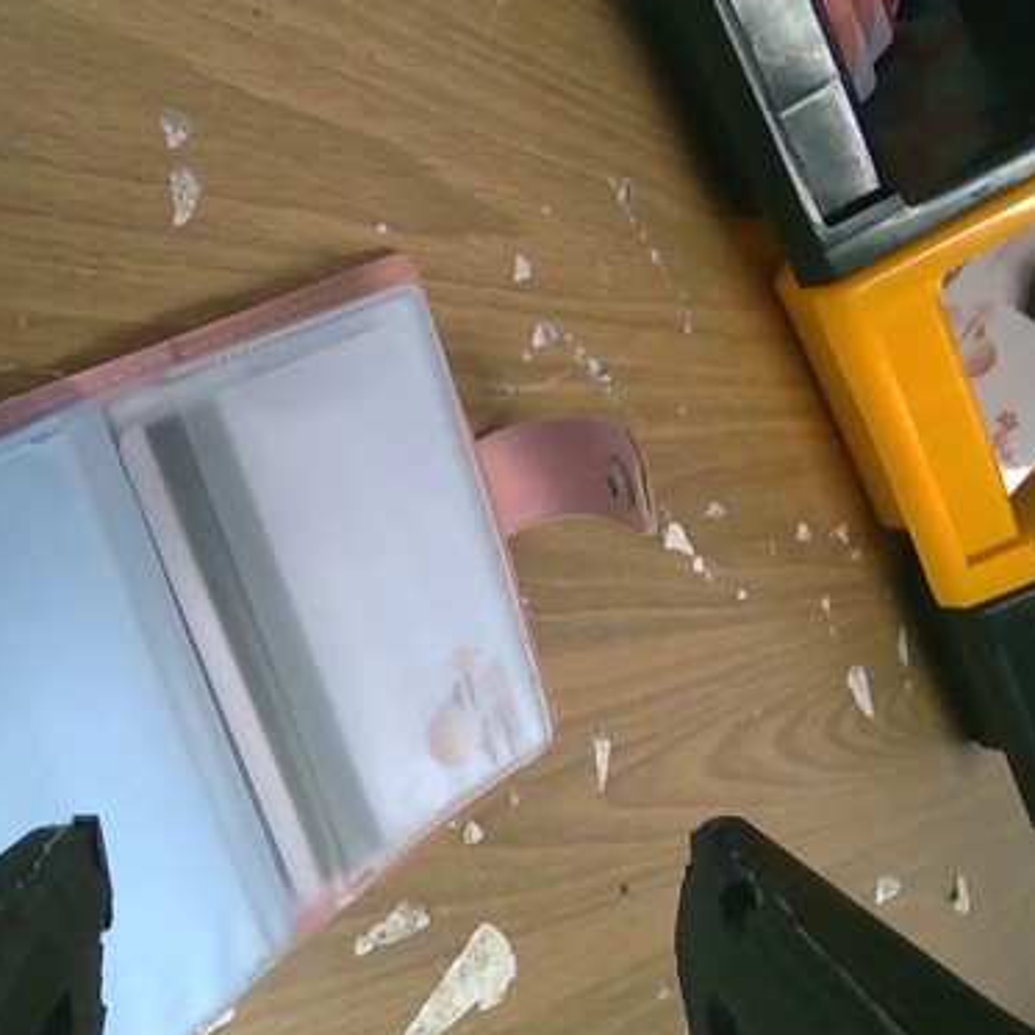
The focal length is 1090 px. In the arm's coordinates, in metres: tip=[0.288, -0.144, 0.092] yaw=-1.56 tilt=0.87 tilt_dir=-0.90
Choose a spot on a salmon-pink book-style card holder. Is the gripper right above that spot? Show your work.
Salmon-pink book-style card holder: pixel (184, 597)
Spot straight below the gripper: (31, 772)
Gap right in the image ≈ 0.025 m
Gap up in the image ≈ 0.023 m
Image right, in the arm's axes = (cos(yaw), sin(yaw)) = (cos(-1.56), sin(-1.56)) = (0.011, -1.000)
Image up, in the arm's axes = (-sin(yaw), cos(yaw)) = (1.000, 0.011)
Move = gap right * image right + gap up * image up = 0.025 * (0.011, -1.000) + 0.023 * (1.000, 0.011) = (0.023, -0.025) m
New position = tip + move = (0.288, -0.144) + (0.023, -0.025) = (0.311, -0.169) m
Distance to move = sqrt(0.023^2 + (-0.025)^2) = 0.034 m
Lined up (within 0.02 m)? 0.034 >= 0.02, so no
